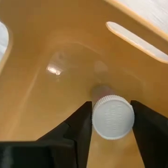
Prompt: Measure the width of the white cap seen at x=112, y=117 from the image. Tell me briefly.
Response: The real-world width of the white cap seen at x=112, y=117 is close to 1.0 inches.

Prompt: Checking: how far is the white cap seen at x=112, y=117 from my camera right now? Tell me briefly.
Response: The white cap seen at x=112, y=117 sits 3.5 inches from the camera.

